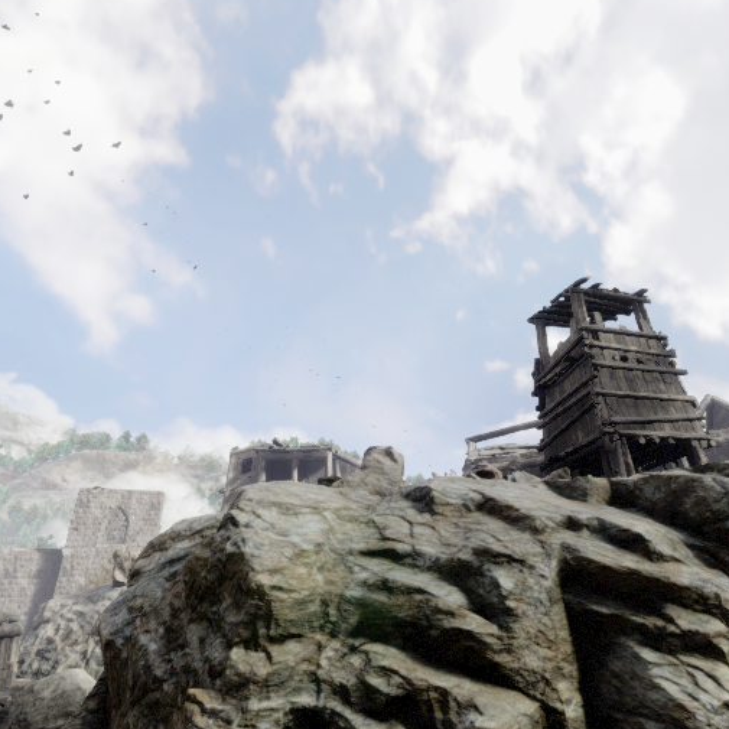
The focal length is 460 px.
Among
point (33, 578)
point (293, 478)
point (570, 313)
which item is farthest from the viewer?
point (33, 578)

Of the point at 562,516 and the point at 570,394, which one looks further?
the point at 570,394

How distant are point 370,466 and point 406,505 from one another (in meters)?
1.00

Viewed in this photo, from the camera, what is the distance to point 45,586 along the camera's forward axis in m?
35.3

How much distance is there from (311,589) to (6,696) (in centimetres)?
1896

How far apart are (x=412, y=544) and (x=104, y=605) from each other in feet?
83.3

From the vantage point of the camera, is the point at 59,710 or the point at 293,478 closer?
the point at 59,710

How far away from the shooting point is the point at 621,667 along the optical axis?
3.48 m

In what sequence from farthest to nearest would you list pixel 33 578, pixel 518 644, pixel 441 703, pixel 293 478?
pixel 33 578 > pixel 293 478 > pixel 518 644 > pixel 441 703

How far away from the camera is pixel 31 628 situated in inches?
944

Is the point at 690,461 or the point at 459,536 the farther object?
the point at 690,461

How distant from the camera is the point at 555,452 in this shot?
51.1 feet

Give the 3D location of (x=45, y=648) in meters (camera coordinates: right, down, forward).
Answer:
(-14.82, 13.48, 22.01)

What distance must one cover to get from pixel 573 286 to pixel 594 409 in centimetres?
471

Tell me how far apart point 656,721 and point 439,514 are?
2464 millimetres

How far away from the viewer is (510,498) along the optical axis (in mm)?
4989

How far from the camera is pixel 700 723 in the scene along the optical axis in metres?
2.93

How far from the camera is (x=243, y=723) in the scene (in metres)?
3.12

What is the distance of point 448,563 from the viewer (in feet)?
13.6

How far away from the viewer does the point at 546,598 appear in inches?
150

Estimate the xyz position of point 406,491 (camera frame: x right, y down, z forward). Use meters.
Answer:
(0.53, 1.58, 5.49)

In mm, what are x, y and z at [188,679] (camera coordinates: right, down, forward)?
(-1376, 2509, 3598)

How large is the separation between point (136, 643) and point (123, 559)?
2404 cm
